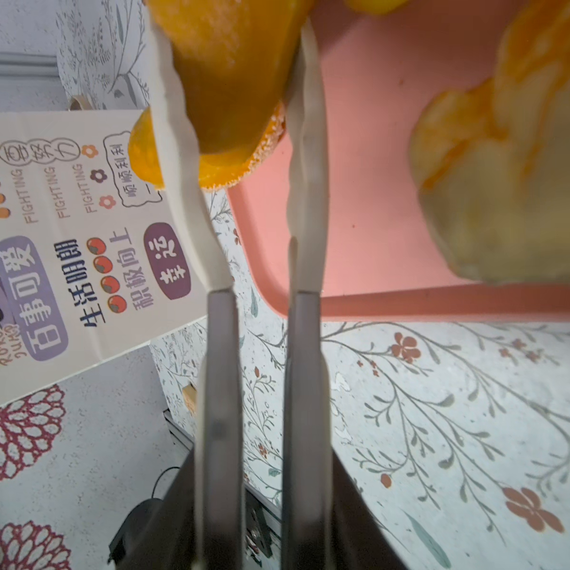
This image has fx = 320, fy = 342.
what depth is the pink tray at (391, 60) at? about 4.8 inches
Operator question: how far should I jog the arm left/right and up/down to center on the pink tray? 2.0 inches to the right, then 4.0 inches up
